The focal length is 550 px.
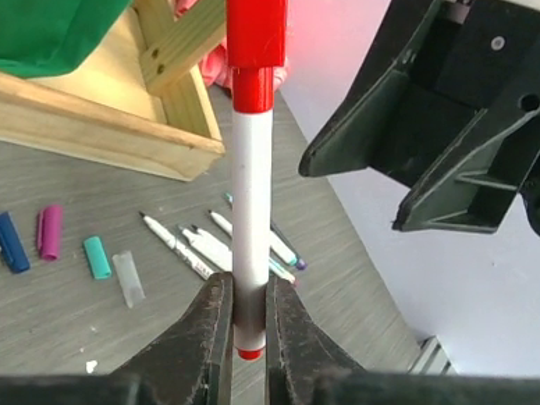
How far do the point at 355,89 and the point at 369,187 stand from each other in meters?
0.59

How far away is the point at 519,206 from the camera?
75.2 centimetres

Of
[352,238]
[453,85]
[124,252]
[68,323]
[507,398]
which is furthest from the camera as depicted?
[352,238]

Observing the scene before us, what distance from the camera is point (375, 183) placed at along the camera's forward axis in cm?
83.8

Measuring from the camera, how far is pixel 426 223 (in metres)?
0.23

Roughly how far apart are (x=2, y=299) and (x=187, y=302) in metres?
0.16

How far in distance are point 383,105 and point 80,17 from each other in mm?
210

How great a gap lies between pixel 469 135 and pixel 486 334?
651 mm

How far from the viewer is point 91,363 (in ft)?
1.17

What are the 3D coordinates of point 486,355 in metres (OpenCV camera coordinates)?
(0.320, 0.227, 0.804)

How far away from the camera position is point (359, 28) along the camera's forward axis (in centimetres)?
81.8

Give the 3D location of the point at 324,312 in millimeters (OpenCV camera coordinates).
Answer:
(62, 126, 621)

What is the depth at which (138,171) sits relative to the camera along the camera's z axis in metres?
0.49

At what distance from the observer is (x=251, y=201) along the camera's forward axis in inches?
4.98

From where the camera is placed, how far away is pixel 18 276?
0.35 meters

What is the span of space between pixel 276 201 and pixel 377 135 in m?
0.38

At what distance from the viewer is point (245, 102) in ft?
0.39

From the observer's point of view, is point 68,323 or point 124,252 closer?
point 68,323

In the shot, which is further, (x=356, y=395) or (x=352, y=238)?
(x=352, y=238)

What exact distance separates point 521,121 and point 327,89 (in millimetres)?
635

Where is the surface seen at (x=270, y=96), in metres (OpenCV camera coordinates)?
(0.000, -0.023, 0.120)

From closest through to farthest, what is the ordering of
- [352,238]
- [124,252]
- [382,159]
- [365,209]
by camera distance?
1. [382,159]
2. [124,252]
3. [352,238]
4. [365,209]

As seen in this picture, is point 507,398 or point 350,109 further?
point 350,109
